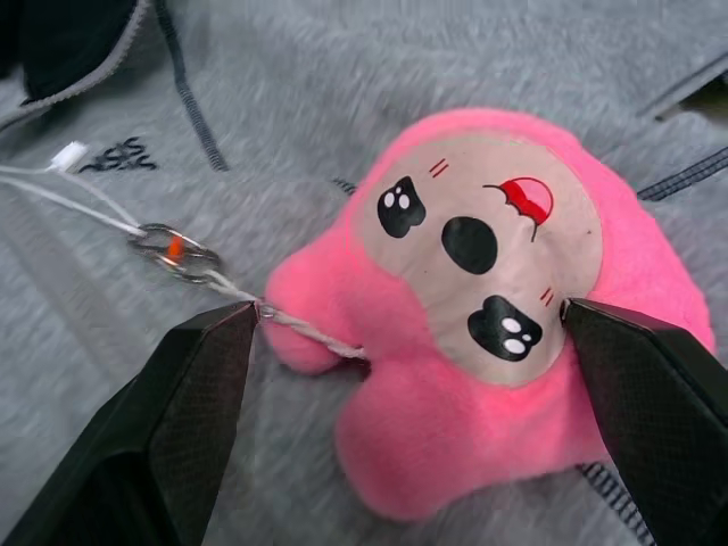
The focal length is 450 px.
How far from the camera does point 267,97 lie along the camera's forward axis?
6.76 inches

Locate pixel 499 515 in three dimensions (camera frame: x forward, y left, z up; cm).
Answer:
(9.6, -3.1, -5.2)

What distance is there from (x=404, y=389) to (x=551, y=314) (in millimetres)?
33

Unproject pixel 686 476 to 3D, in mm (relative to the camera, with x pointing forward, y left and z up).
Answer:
(63, -47, -29)

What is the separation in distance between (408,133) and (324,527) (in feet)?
0.30

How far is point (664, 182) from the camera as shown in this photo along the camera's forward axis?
0.14 metres

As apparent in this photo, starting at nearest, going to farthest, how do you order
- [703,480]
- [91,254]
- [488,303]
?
[703,480]
[488,303]
[91,254]

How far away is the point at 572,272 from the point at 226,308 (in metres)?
0.07

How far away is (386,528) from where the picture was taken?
0.09m

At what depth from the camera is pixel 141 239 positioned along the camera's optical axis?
0.434 ft

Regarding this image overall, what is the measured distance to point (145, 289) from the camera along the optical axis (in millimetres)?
125

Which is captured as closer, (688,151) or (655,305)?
(655,305)

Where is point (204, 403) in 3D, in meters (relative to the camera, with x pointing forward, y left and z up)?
(0.073, 0.025, -0.021)

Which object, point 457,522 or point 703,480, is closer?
point 703,480

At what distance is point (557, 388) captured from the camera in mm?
89

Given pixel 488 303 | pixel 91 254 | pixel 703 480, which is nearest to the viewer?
pixel 703 480

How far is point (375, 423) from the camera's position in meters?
0.09

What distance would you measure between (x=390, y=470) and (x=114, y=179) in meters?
0.13

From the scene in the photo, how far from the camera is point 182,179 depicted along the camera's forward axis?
0.498 ft

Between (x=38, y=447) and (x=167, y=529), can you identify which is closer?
(x=167, y=529)

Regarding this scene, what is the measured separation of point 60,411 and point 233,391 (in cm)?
5.3

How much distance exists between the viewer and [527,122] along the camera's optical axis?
0.357ft

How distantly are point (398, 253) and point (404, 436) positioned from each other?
3.8cm
